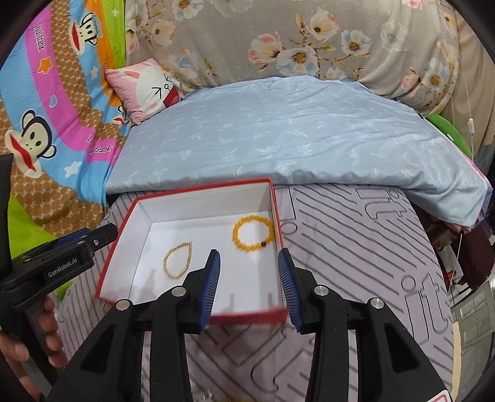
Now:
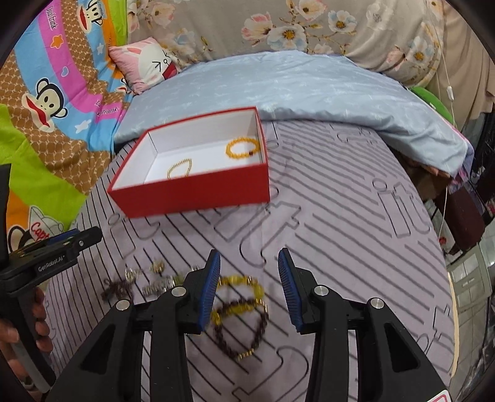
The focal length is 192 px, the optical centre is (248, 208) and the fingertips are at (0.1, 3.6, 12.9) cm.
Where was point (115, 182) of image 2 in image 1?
[102, 285]
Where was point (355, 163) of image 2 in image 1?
[385, 255]
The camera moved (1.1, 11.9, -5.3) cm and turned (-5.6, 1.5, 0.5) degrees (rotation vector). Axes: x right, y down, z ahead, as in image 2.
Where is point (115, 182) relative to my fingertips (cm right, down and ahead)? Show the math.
In image 1: (102, 285)
Lens distortion: too large to triangulate
Depth ≈ 24.0 cm
Right of the camera ≈ -20.3 cm
Down from the camera ≈ -3.9 cm
Offset = (right, down, depth) - fingertips = (-20.3, -3.9, 24.0) - (0.1, 3.6, 12.9) = (-20.4, -7.5, 11.1) cm
Between the fingers? no
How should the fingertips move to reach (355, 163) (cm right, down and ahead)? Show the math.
In image 1: (385, 255)
Lens distortion: too large to triangulate
Depth ≈ 28.4 cm
Right of the camera ≈ 18.2 cm
Down from the camera ≈ -7.6 cm
Offset = (right, down, depth) - fingertips = (18.2, -7.6, 28.4) - (0.1, 3.6, 12.9) = (18.1, -11.2, 15.5) cm
Between the fingers? no
